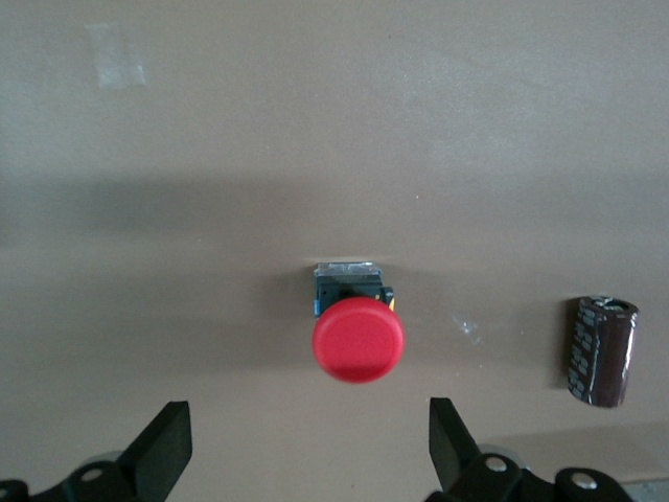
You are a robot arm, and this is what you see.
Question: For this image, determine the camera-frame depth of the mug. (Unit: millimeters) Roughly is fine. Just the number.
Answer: not found

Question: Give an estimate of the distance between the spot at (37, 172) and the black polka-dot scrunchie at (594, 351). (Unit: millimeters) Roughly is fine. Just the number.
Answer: black polka-dot scrunchie not visible

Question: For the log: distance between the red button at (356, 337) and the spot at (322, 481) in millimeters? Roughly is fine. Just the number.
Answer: 163

